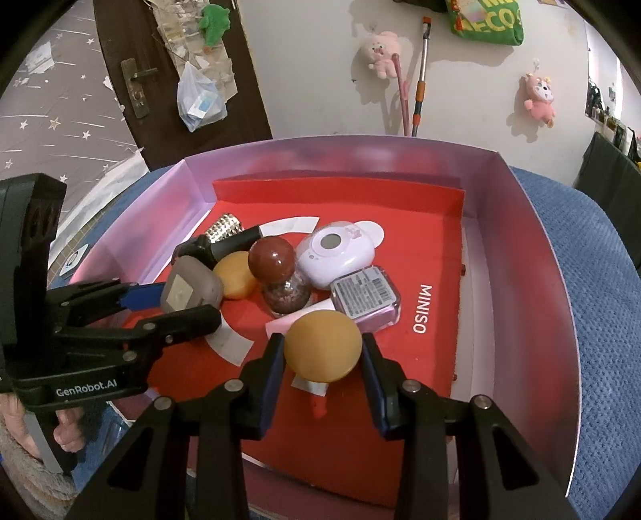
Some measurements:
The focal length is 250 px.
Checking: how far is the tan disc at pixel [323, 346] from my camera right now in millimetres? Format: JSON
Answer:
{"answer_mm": 111}
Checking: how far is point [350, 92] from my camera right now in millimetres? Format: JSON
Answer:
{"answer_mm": 960}
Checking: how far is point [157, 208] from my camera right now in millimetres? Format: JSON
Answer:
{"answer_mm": 215}
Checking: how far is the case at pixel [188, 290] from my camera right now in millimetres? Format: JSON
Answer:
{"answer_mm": 145}
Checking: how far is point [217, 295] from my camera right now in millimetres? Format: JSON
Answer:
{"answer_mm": 149}
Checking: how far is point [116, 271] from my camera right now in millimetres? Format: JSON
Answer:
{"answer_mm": 178}
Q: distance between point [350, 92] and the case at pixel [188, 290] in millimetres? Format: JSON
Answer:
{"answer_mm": 1260}
